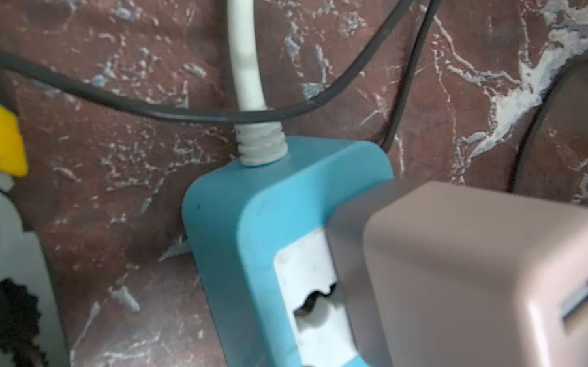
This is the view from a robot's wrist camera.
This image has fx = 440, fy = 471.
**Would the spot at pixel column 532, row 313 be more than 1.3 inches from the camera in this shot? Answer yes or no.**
Yes.

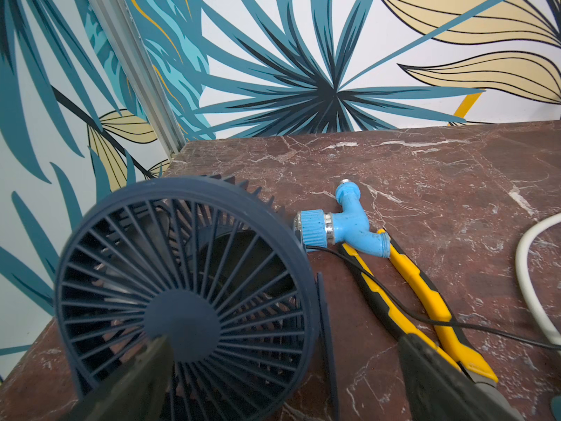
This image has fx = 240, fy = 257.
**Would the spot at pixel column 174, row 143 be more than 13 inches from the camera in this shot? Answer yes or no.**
Yes.

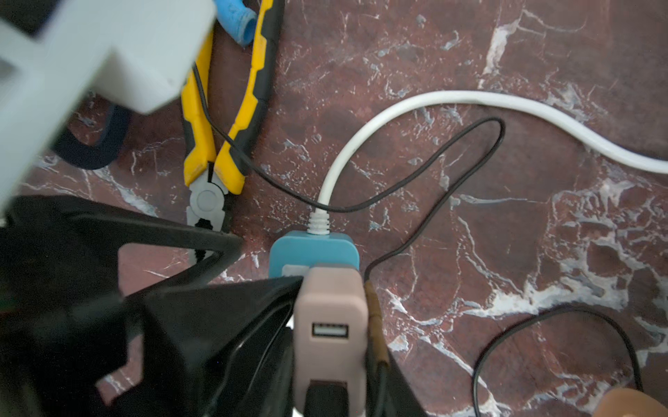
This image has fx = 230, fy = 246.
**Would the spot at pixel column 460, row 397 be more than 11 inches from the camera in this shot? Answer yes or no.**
No.

